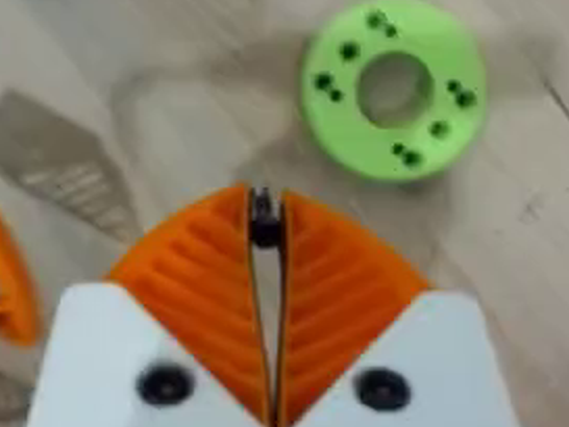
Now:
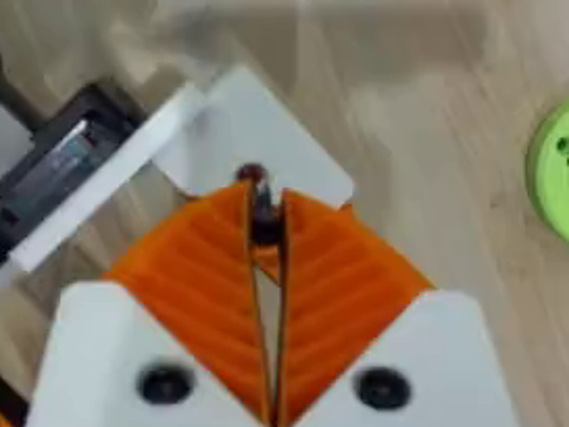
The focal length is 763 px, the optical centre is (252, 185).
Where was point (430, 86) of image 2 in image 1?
[179, 64]
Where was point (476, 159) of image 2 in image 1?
[251, 122]
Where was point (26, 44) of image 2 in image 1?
out of view
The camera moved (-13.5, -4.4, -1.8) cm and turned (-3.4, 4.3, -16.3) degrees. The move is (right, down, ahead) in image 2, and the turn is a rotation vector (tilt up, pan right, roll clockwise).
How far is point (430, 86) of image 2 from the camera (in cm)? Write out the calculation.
In image 1: (179, 64)
Lens distortion: small
Without the rotation = (179, 64) rotated by (3.4, -4.3, 16.3) degrees = (165, -8)
Shift in x = 165 - 430 = -265 px
Pixels from centre = 165 - 252 = -87 px
Depth = (focal length * move right - pixels from centre * move ahead) / shift = (763 * (-13.5) - (-87) * (-1.8)) / (-265) = (-10300.5 - 156.6) / (-265) = -10457.1 / (-265) = 39.5 cm
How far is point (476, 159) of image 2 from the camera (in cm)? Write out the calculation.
In image 1: (251, 122)
Lens distortion: small
Without the rotation = (251, 122) rotated by (3.4, -4.3, 16.3) degrees = (219, 71)
Shift in x = 219 - 476 = -257 px
Pixels from centre = 219 - 252 = -33 px
Depth = (focal length * move right - pixels from centre * move ahead) / shift = (763 * (-13.5) - (-33) * (-1.8)) / (-257) = (-10300.5 - 59.4) / (-257) = -10359.9 / (-257) = 40.3 cm
